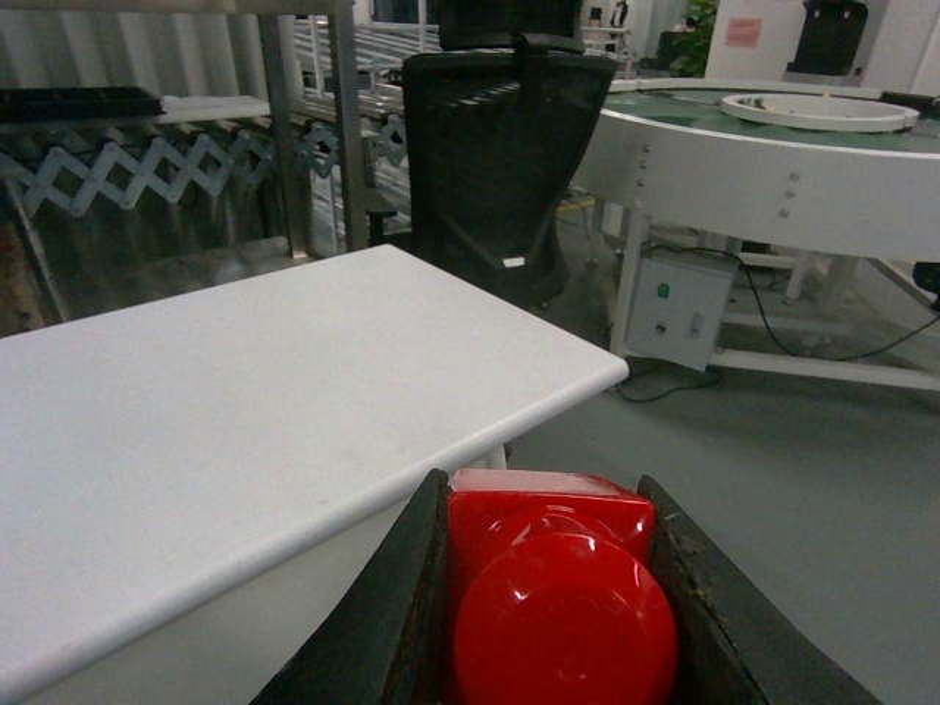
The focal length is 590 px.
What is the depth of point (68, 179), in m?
1.48
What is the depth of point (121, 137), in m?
1.53
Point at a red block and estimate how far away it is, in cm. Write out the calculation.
Location: (560, 617)
Edges: (448, 587), (658, 587)
Apparent size = 658 − 448 = 210 px
True size ≈ 2.6 cm
Depth = focal length × true size / apparent size = 590 × 2.6 / 210 = 7.3 cm
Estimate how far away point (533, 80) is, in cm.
122.1
